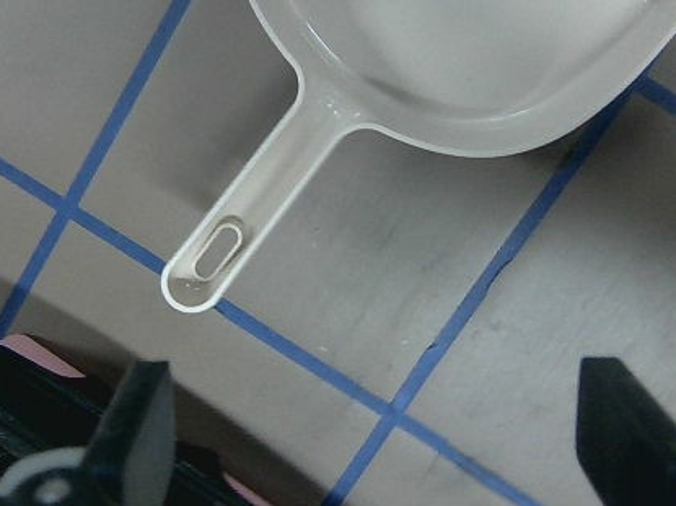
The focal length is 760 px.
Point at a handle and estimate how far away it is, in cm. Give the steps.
Location: (219, 248)
Edge pixels: (175, 306), (331, 101)
Span in the image = √((331 - 175)² + (306 - 101)²) = 258 px
Actual span ≈ 13.2 cm
Distance from the camera = focal length · actual span / span in the image = 760 · 13.2 / 258 = 38.9 cm
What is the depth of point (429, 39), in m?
0.421
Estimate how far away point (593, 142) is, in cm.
42.5
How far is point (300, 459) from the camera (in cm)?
47.8
